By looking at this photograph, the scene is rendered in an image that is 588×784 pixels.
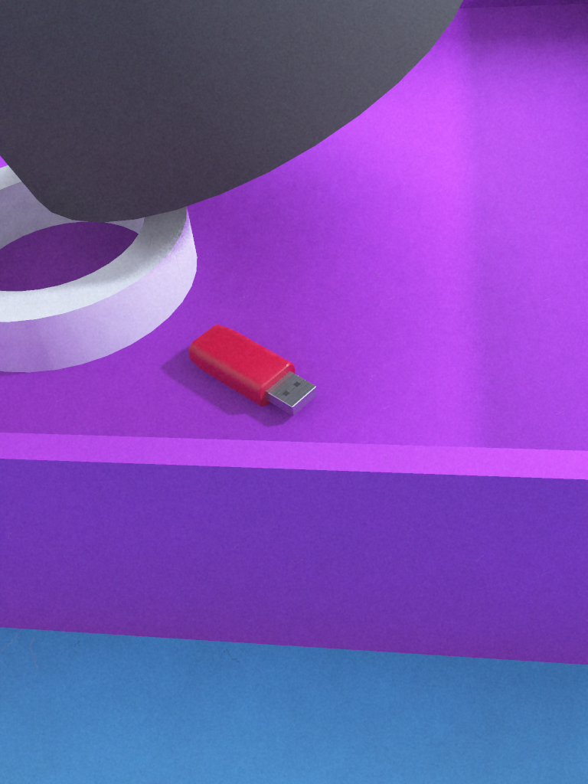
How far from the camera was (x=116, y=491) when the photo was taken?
196 mm

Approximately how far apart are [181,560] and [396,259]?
0.570ft

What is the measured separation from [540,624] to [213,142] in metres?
0.17

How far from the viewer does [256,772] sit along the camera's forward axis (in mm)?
215

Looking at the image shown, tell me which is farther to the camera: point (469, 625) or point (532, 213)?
point (532, 213)

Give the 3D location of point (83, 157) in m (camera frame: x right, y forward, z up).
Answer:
(-0.067, 0.284, 0.075)

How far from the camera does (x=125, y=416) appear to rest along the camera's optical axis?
29.9 cm

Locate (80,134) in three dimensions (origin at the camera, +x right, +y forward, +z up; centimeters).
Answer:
(-6.6, 27.6, 8.0)

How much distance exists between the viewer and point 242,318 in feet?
1.08

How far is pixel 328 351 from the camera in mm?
312

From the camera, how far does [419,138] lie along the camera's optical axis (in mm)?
405

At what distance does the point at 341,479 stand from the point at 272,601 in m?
0.05

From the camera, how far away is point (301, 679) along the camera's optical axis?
0.23 m

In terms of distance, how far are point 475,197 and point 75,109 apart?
0.17 meters

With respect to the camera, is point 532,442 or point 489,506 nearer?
point 489,506

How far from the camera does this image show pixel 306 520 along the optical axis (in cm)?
19.6

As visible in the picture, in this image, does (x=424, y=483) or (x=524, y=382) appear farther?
(x=524, y=382)
